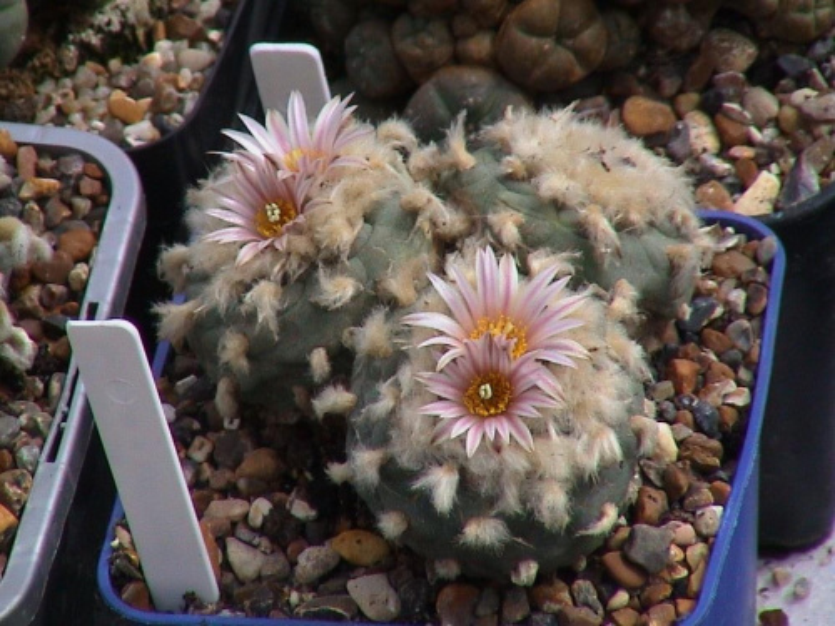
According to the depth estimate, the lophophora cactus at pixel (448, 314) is 51.7 cm from the camera.
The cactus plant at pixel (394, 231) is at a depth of 54.7 cm.
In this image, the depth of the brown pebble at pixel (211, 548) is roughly 55.0 cm.
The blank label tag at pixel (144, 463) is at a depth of 51.8 cm.
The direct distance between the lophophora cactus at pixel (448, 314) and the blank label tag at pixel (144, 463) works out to 8.4 cm.
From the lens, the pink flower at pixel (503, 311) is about 51.4 cm away.
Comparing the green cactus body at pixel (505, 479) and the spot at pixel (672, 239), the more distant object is the spot at pixel (672, 239).
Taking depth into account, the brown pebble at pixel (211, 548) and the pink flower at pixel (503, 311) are 10.5 cm apart.
